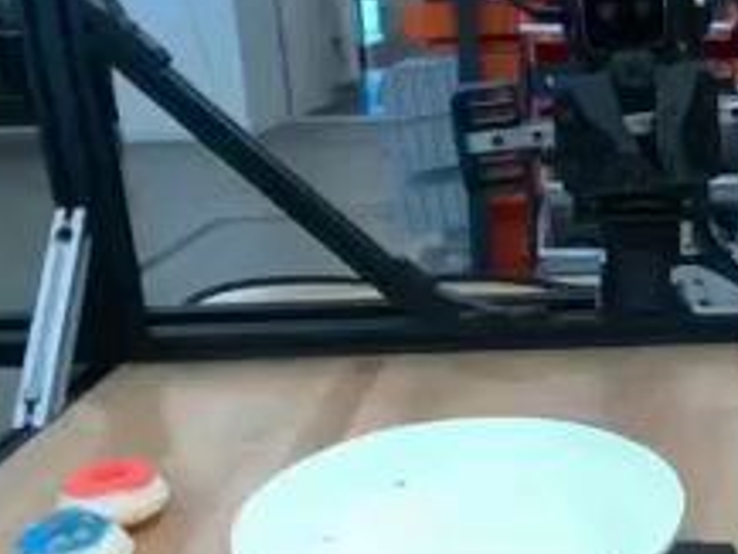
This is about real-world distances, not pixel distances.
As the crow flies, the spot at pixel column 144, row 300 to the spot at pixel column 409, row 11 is 2026 mm.
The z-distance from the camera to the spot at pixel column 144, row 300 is 798 mm.
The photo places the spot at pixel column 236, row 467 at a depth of 603 mm.
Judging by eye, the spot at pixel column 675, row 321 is 718 mm from the camera.
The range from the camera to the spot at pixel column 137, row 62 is 755 mm.
